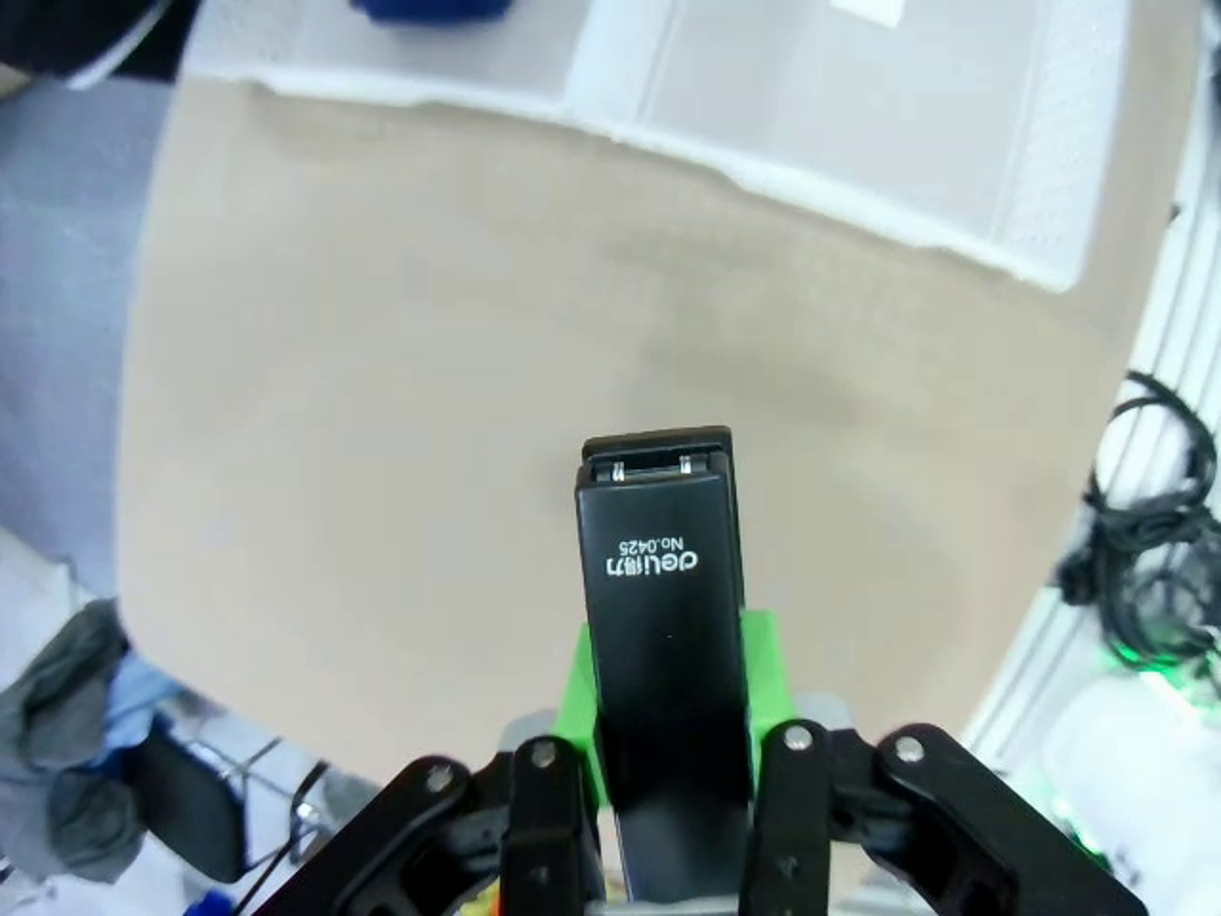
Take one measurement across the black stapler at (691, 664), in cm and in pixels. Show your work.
Real size ≈ 2.7 cm
Endpoints: (593, 672), (745, 660)
Size in pixels = √((745 - 593)² + (672 - 660)²) = 152 px
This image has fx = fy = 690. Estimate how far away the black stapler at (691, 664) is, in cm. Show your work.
Distance = focal length × real size / size in pixels = 690 × 2.7 / 152 = 12.3 cm
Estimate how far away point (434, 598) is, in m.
0.396
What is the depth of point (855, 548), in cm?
34.8
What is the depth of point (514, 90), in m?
0.313
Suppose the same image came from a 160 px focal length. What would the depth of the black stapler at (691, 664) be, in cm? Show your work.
Distance = focal length × real size / size in pixels = 160 × 2.7 / 152 = 2.8 cm
